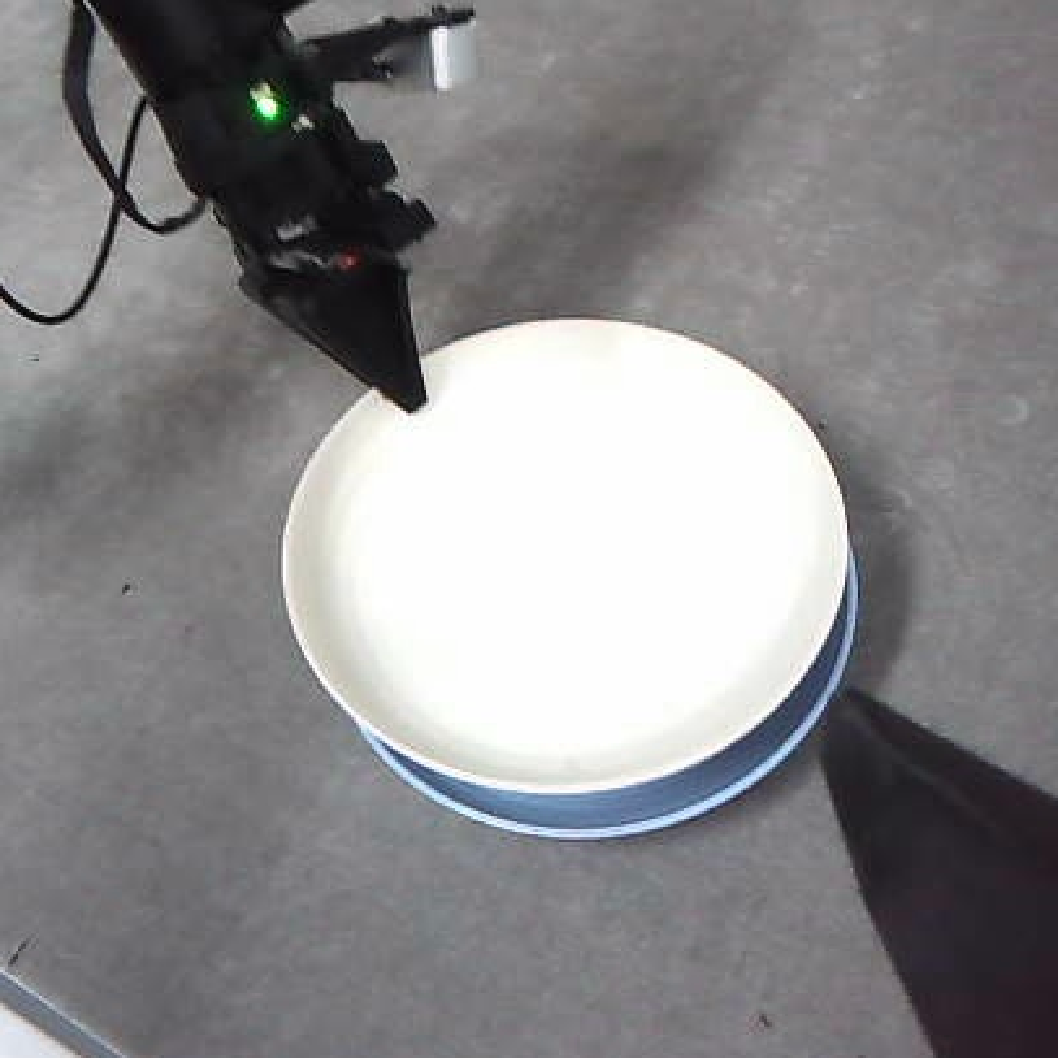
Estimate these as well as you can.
Measured across, the white plate near x=567, y=549 comes to 20.0 cm.
Of the two, the blue plate near x=788, y=739 and the white plate near x=567, y=549, the farther is the white plate.
